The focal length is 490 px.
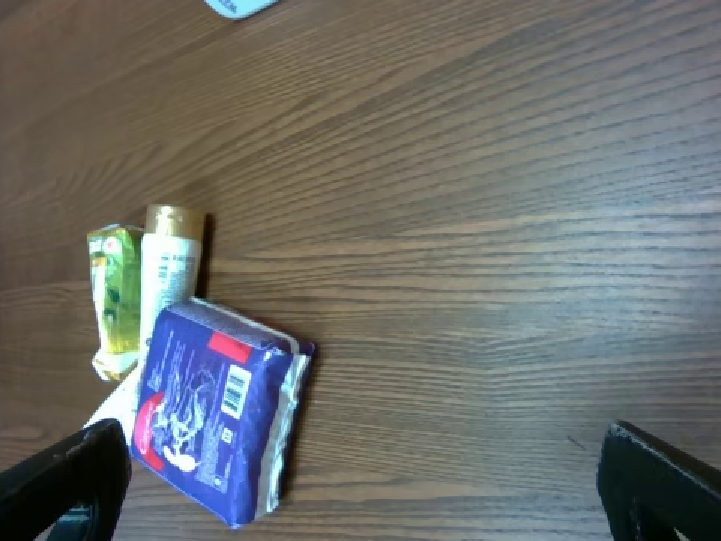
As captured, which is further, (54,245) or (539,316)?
(54,245)

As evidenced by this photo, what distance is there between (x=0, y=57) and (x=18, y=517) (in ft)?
2.639

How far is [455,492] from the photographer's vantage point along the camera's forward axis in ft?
1.001

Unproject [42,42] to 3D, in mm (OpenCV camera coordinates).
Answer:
(-398, -285, 602)

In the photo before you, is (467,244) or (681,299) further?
(467,244)

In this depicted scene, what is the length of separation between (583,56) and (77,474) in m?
0.316

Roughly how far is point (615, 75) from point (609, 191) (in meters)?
0.067

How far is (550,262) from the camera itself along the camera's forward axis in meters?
0.287

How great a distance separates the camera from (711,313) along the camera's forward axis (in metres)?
0.246

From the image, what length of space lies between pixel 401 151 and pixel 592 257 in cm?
14.4

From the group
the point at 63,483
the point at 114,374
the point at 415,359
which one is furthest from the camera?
the point at 114,374

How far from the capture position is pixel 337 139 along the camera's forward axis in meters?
0.369

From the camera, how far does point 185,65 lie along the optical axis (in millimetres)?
462

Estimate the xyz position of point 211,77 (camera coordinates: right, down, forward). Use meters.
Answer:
(-0.137, -0.177, 0.444)

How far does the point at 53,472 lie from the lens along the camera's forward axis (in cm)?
7.4

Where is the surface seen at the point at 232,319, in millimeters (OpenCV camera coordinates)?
(-96, 36, 364)

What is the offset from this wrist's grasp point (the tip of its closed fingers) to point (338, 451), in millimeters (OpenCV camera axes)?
(-15, 95, 254)

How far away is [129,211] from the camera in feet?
1.600

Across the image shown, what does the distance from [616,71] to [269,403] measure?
294 millimetres

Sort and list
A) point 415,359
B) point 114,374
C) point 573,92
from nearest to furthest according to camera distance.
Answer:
point 573,92
point 415,359
point 114,374

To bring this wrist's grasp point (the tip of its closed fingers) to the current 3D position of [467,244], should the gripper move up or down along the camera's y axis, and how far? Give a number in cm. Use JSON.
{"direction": "up", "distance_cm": 5.1}

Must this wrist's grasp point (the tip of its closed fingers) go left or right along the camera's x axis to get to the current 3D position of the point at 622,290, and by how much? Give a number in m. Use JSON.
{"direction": "right", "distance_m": 0.144}

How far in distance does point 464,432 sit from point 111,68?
20.14 inches

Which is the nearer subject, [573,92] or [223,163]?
[573,92]

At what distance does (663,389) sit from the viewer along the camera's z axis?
0.254m

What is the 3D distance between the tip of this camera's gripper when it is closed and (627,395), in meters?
0.224

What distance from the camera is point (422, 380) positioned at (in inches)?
12.64
